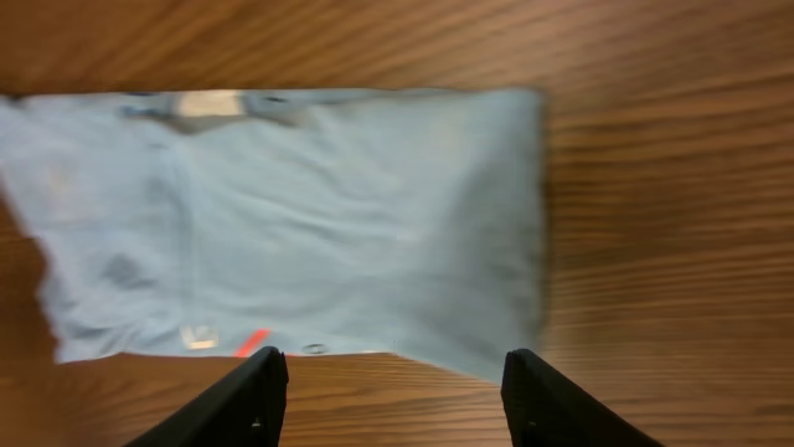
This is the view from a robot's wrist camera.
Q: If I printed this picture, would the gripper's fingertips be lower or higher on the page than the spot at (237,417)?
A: Higher.
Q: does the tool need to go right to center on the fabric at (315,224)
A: No.
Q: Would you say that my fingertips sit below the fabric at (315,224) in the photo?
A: Yes.
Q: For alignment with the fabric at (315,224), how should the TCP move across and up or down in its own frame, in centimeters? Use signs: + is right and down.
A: (-5.0, 3.7)
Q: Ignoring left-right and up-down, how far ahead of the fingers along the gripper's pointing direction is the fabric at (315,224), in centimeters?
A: 16.0
